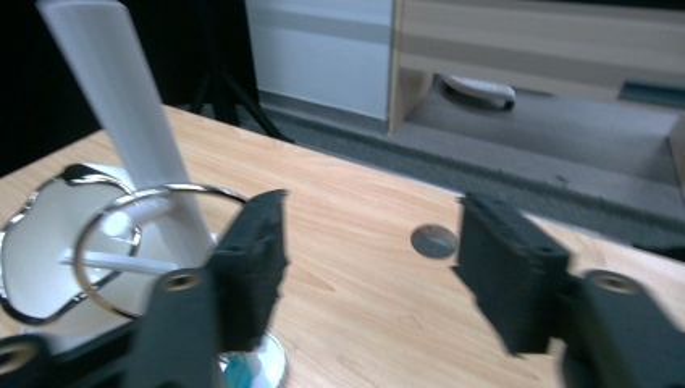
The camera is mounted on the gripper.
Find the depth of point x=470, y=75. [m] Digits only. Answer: 1.351
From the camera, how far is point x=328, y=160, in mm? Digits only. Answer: 488
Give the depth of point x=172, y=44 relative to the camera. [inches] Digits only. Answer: 56.3
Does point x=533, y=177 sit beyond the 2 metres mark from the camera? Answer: no
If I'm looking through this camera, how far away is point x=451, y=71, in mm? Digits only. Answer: 1379
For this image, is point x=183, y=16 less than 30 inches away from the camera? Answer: no
